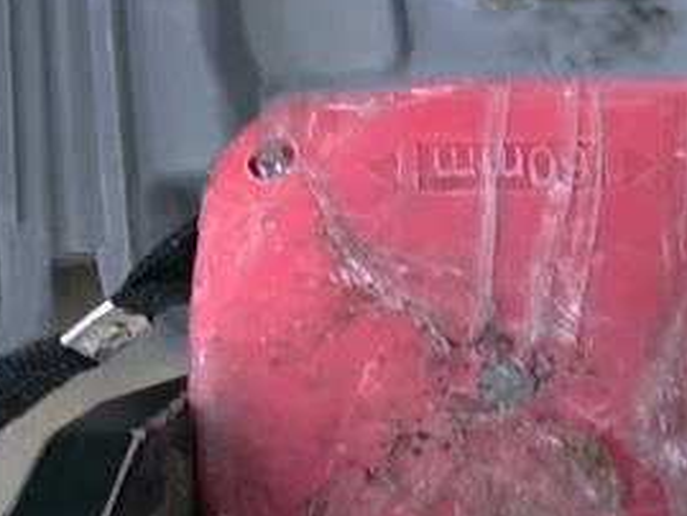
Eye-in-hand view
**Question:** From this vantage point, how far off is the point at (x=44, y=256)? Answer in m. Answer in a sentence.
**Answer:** From where the picture was taken, the point at (x=44, y=256) is about 0.16 metres away.

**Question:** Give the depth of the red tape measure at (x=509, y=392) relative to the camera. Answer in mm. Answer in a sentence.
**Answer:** Seen from the camera, the red tape measure at (x=509, y=392) lies at a depth of 80 millimetres.

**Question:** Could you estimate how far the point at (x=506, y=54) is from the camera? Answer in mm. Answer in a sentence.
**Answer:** From where the picture was taken, the point at (x=506, y=54) is about 176 millimetres away.

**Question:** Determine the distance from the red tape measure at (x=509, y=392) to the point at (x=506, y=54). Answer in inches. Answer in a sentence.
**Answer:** The distance of the red tape measure at (x=509, y=392) from the point at (x=506, y=54) is about 4 inches.

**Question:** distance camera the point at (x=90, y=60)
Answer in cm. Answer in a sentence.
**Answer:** The camera sees the point at (x=90, y=60) at a depth of 16 centimetres.

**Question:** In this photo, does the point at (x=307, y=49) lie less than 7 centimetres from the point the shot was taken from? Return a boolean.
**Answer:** False

